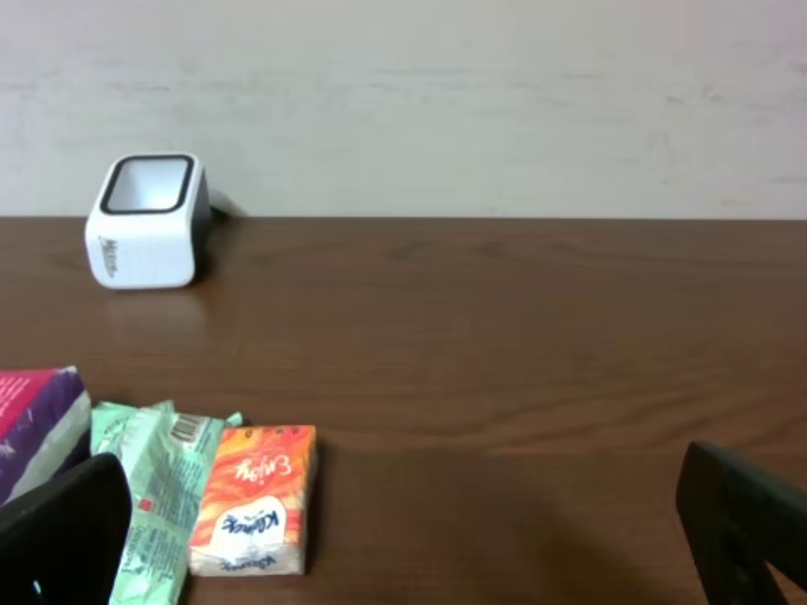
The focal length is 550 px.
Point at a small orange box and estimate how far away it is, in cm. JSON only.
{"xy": [247, 543], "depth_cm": 23.9}
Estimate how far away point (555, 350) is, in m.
0.40
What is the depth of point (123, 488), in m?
0.09
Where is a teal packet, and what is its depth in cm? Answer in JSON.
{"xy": [160, 439], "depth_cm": 28.1}
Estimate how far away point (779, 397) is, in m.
0.35
